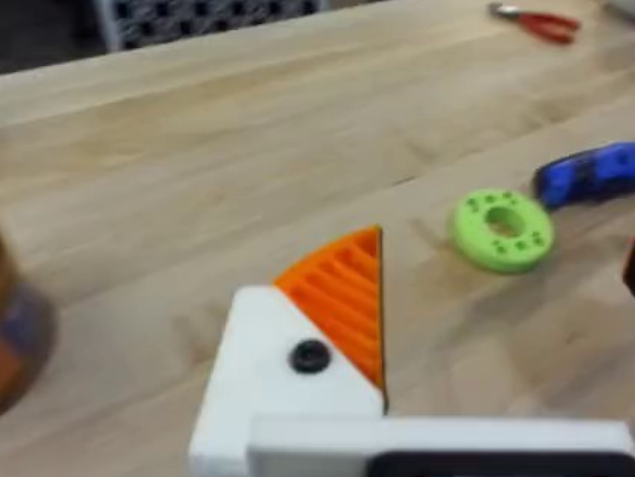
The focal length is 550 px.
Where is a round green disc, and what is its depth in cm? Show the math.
Pixel: (500, 224)
Endpoints: (456, 207), (545, 252)
Size in the image = √((545 − 456)² + (252 − 207)²) = 100 px
Real size ≈ 8.5 cm
Distance from the camera = focal length × real size ÷ size in the image = 550 × 8.5 ÷ 100 = 46.8 cm
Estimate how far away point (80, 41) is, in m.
2.056
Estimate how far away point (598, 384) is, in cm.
41.9
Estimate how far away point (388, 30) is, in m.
0.717
